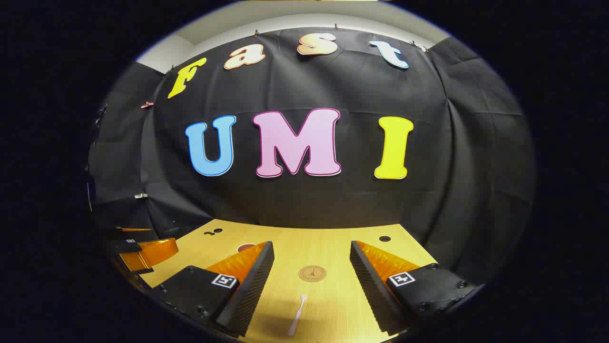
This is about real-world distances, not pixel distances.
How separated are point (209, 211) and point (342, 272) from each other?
817mm

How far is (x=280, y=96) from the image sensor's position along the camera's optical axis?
1.861 feet

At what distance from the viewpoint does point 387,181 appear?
0.633 m

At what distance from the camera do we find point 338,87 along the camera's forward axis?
0.541 meters

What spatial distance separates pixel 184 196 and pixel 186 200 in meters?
0.036

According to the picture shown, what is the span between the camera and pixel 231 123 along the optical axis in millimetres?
596

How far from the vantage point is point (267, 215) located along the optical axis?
0.753 metres

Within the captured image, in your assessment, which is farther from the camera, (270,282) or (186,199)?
(186,199)

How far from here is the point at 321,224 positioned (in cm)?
73.6

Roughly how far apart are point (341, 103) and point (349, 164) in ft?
0.981

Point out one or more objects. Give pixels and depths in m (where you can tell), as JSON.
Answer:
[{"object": "white toothbrush", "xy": [297, 314]}, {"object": "round wooden coaster", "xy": [311, 273], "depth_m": 0.392}]

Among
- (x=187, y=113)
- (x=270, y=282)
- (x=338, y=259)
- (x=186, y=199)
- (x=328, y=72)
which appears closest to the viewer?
(x=270, y=282)

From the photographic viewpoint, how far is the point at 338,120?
583mm

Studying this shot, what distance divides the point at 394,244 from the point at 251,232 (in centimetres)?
66.6

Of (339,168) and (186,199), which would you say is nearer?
(339,168)

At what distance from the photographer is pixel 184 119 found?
58.7cm

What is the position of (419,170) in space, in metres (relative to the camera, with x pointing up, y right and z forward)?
(0.034, 0.550, 0.589)

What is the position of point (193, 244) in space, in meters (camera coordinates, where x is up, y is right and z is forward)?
(-0.346, -0.506, 0.492)
